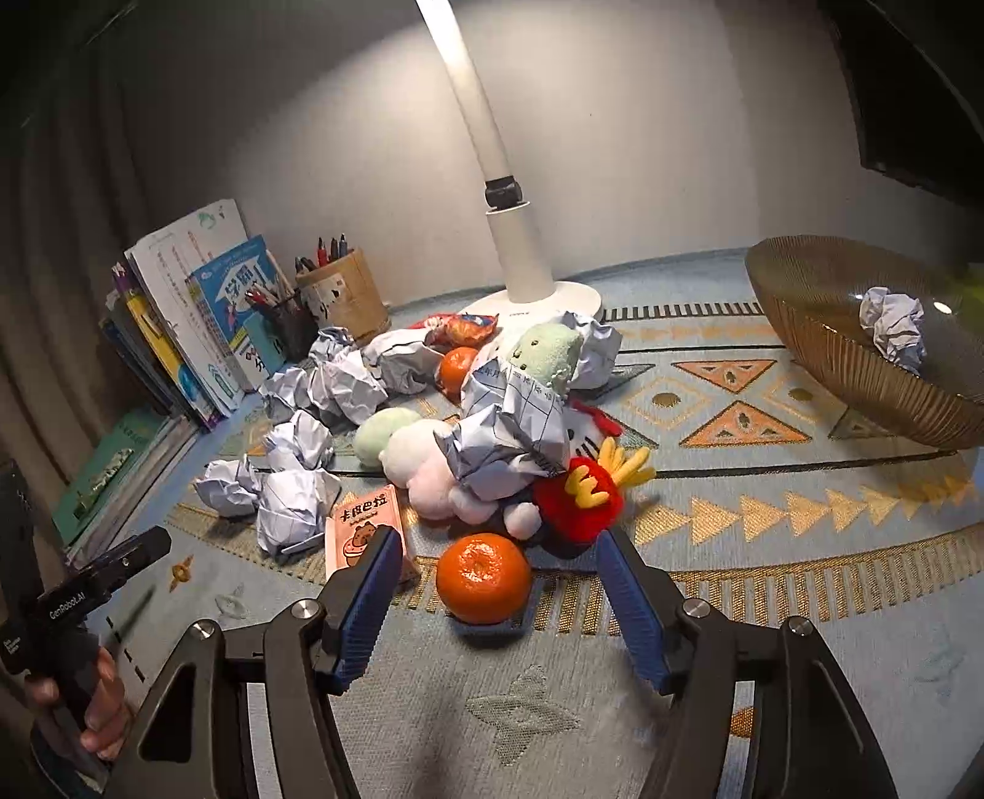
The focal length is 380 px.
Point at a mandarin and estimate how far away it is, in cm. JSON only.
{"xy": [483, 578], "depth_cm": 13.8}
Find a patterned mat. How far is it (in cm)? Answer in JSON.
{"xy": [769, 615], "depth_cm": 11.2}
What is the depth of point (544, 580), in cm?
16.2
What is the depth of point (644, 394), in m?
0.240
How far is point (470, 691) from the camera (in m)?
0.129
